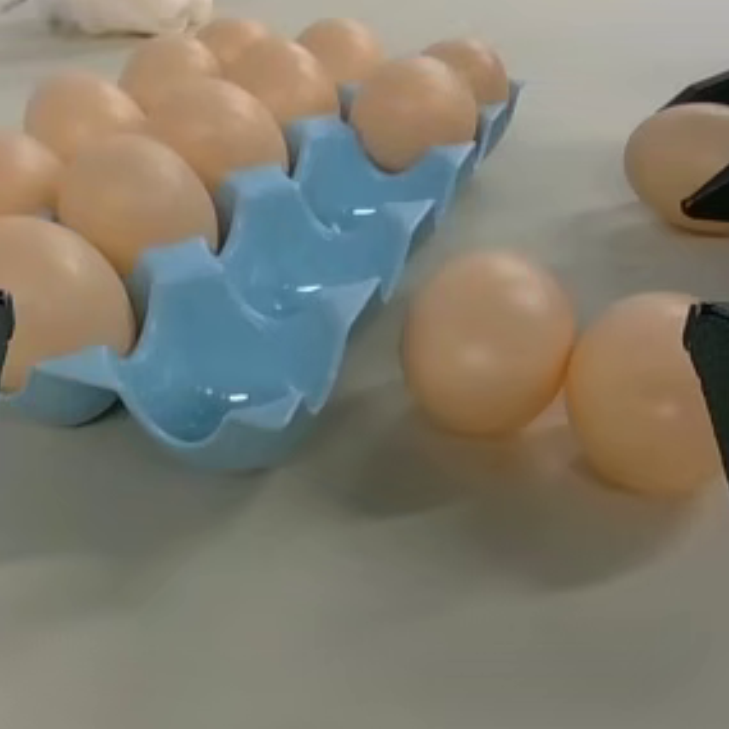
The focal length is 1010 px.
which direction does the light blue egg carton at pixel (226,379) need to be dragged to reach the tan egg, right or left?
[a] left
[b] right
b
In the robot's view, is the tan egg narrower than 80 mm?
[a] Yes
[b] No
a
